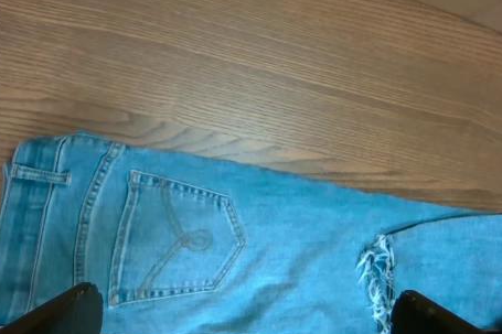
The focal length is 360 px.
In the left-right direction, the denim located at (262,257) is displaced from the claw by 0.015 m to the right.
Counting only the direction the gripper points, the denim located at (262,257) is ahead of the jaw tips by 0.288 m.
Measured sideways from the fingers, the position of the back pocket located at (180,241) is 0.081 m to the left.
The forward offset of the back pocket located at (180,241) from the gripper's fingertips along the approach axis is 0.273 m.
